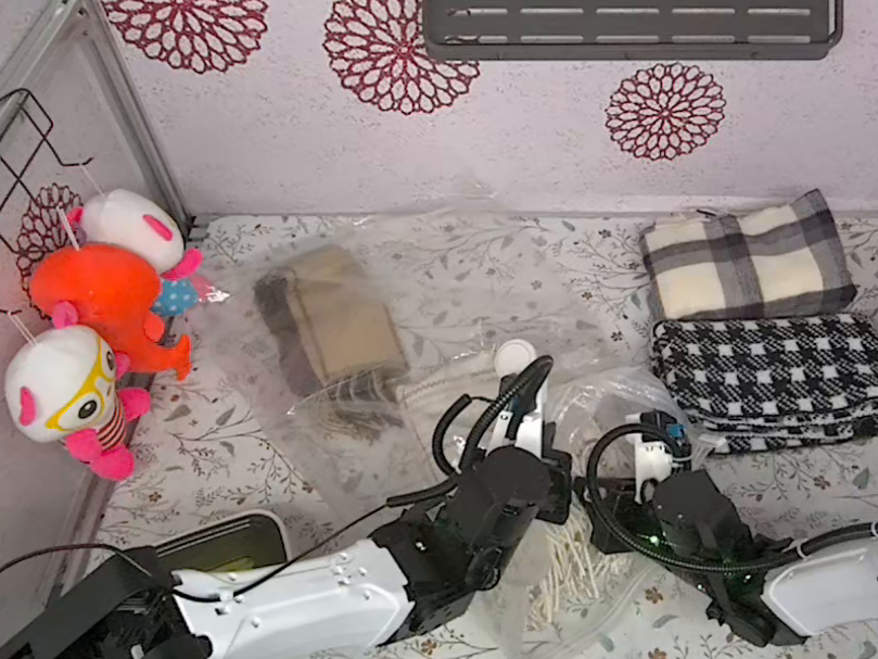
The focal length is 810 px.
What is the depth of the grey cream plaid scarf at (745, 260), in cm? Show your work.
Endpoints: (646, 276), (844, 244)
Real size: about 27.2 cm
Apparent size = sqrt((844 - 646)^2 + (276 - 244)^2) = 201 px
Distance from the camera = focal length * real size / apparent size = 810 * 27.2 / 201 = 109.6 cm
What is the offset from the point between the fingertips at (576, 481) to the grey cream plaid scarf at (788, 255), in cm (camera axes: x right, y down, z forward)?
30.0, -26.1, 19.9
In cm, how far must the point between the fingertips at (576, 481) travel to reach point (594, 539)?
9.7
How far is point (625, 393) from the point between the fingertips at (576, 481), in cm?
14.3
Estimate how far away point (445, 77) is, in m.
1.095
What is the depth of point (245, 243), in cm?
121.0
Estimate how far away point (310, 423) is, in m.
0.998
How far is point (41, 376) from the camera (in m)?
0.817
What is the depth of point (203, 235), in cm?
122.5
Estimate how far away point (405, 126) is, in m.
1.156
